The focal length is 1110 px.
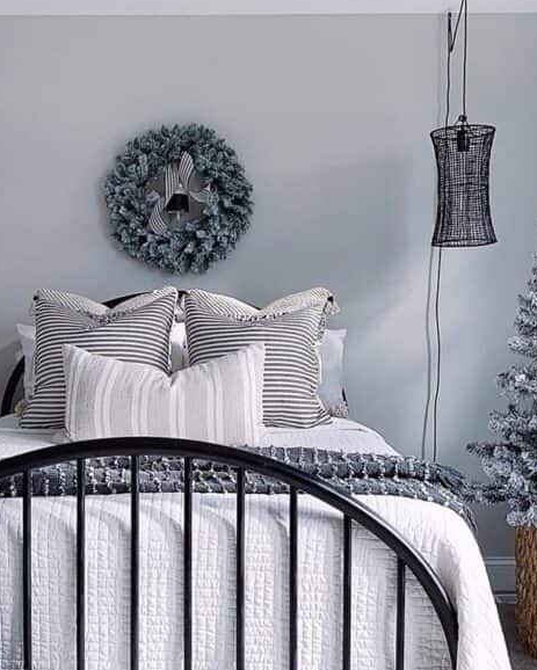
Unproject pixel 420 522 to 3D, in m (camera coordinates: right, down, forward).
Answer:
(0.31, 0.38, 2.23)

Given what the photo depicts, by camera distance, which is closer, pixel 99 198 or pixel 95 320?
pixel 95 320

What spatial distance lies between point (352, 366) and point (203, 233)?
76cm

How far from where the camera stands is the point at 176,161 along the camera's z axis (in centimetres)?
421

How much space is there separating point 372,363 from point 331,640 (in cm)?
218

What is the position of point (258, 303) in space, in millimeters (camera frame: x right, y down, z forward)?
(-41, -122, 4280)

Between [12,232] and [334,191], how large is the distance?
1.24 meters

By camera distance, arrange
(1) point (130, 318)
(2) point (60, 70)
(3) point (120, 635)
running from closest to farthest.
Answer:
(3) point (120, 635)
(1) point (130, 318)
(2) point (60, 70)

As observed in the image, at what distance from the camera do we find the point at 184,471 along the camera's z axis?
218 cm

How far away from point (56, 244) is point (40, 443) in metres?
1.34

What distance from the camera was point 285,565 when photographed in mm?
2181

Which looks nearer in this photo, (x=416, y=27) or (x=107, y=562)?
(x=107, y=562)

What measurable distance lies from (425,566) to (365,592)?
0.14 metres

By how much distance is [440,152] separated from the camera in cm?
399

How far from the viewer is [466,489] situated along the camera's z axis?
3.24 metres

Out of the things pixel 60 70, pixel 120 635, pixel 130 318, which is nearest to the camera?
pixel 120 635

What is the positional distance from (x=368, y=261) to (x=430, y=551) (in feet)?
7.14

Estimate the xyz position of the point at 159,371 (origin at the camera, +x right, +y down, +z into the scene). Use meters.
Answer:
(-0.31, 0.10, 3.11)

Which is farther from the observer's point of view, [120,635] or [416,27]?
[416,27]

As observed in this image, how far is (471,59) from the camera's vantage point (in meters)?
4.28

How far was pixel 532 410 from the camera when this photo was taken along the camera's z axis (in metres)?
3.46

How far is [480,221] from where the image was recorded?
3916 millimetres

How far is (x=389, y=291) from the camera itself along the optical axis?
14.0 feet
